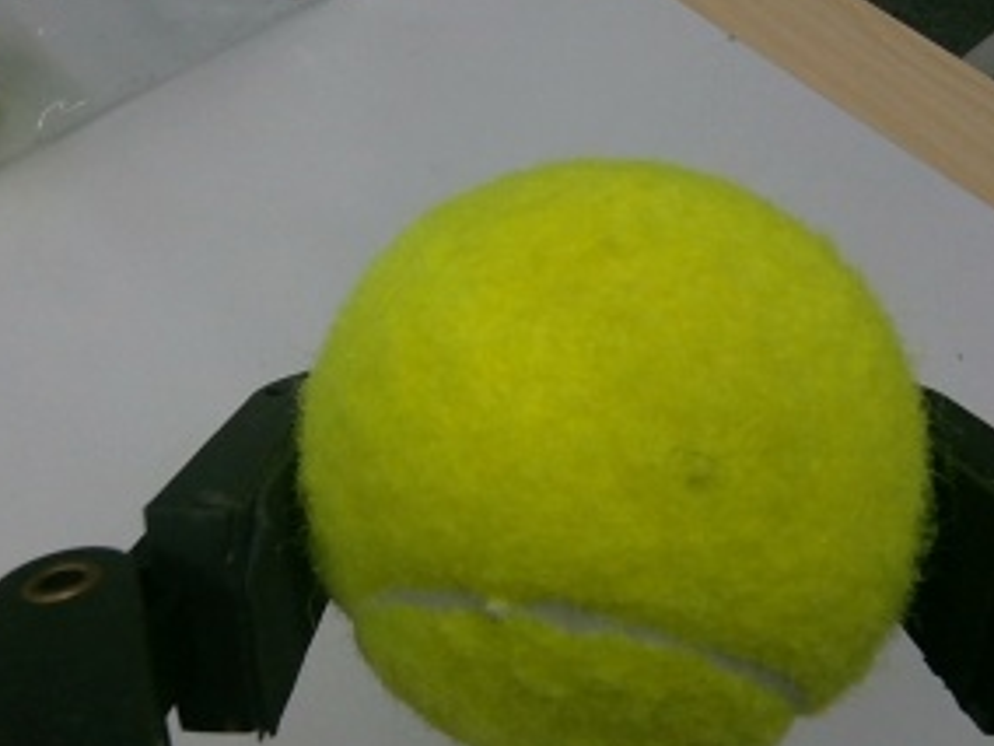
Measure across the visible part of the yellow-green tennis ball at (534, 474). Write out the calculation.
Actual span ≈ 5.8 cm
Endpoints: (302, 474), (925, 474)
Apparent span = 925 − 302 = 623 px
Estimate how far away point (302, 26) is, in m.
0.312
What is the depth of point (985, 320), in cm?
26.1
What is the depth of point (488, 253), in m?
0.068
